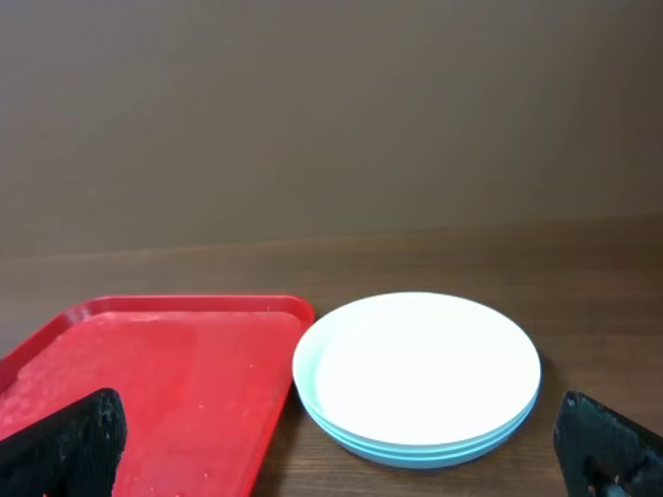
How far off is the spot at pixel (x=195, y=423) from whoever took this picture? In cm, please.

34

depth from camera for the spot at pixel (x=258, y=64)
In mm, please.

555

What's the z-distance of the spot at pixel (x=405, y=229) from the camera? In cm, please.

62

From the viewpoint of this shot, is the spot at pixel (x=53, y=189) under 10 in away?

no

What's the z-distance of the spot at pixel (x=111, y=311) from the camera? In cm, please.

51

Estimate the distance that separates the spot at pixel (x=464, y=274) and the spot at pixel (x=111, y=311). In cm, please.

40

